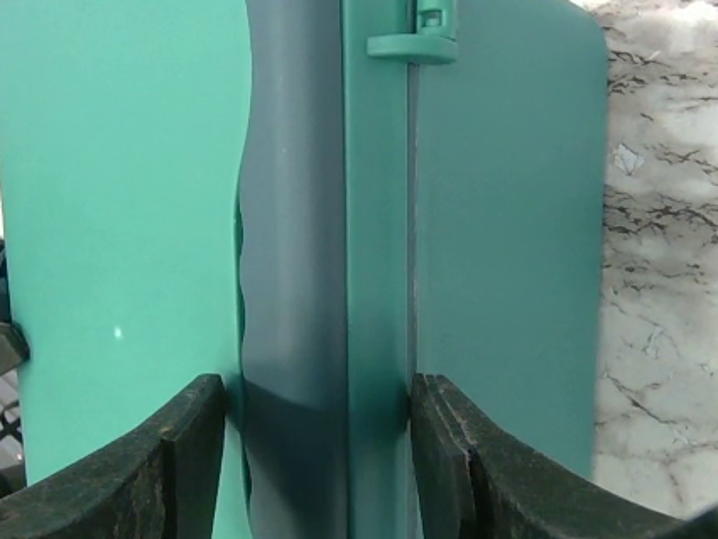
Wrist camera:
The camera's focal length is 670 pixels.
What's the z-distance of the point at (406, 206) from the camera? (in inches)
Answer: 5.4
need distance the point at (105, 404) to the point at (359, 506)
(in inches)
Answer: 3.5
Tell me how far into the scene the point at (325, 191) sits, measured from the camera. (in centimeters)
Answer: 12.8
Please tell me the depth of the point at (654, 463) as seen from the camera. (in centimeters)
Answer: 23.8
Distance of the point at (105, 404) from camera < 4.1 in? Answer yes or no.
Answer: no
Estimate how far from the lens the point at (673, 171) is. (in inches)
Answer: 9.0
